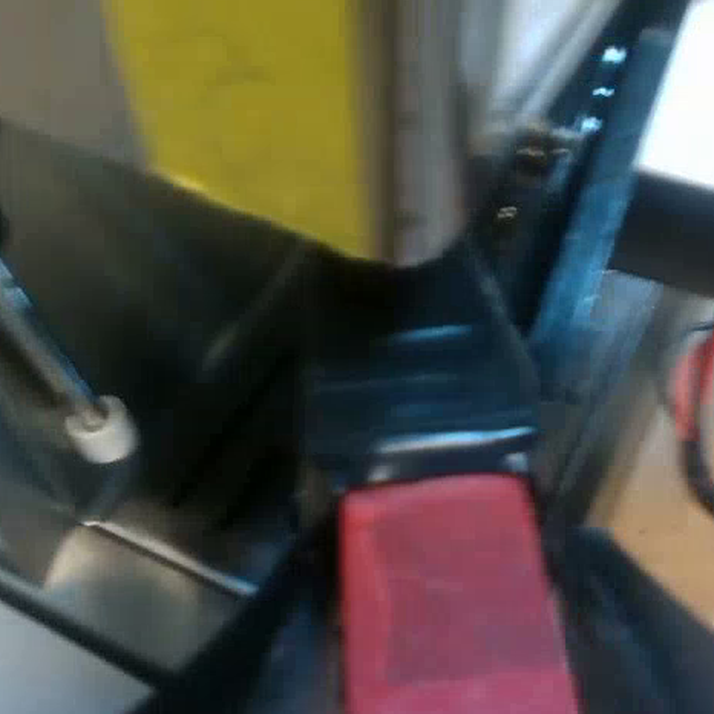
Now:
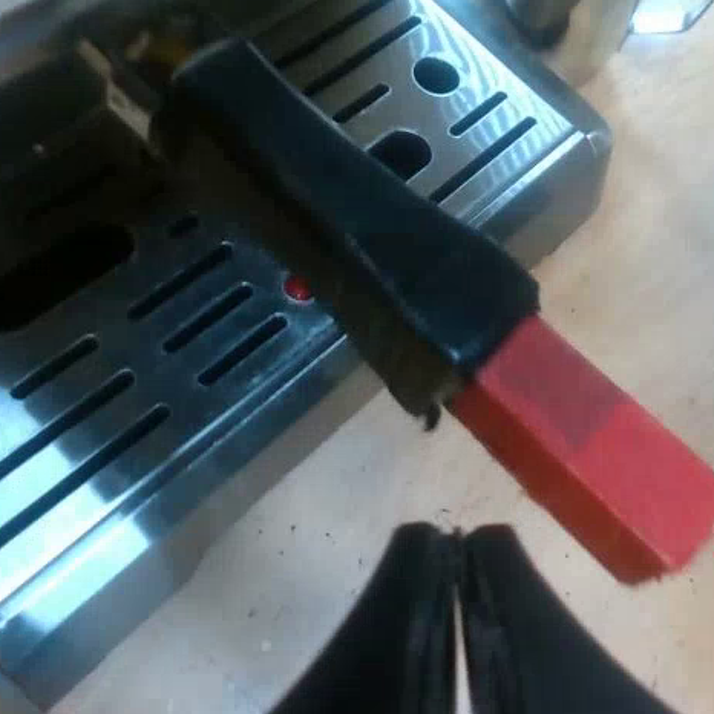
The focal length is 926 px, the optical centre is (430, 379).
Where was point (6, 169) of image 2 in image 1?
[277, 279]
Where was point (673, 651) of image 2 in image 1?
out of view
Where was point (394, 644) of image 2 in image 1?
on the gripper
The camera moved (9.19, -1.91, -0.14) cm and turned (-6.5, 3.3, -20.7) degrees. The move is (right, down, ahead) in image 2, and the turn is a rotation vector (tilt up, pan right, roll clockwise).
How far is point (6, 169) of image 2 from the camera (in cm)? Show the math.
In image 1: (277, 279)
Lens distortion: small
Corrected for the turn = (277, 279) rotated by (6.5, -3.3, 20.7) degrees = (285, 112)
Disparity in x = 285 - 6 = 279 px
Pixels from centre = 285 - 430 = -145 px
Depth = (focal length * move right - pixels from centre * move ahead) / disparity = (926 * 9.19 - (-145) * (-0.14)) / 279 = (8509.94 - 20.3) / 279 = 8489.64 / 279 = 30.4 cm
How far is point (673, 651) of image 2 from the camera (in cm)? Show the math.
In image 1: out of view, so can't triangulate
Estimated depth ≈ 35.3 cm
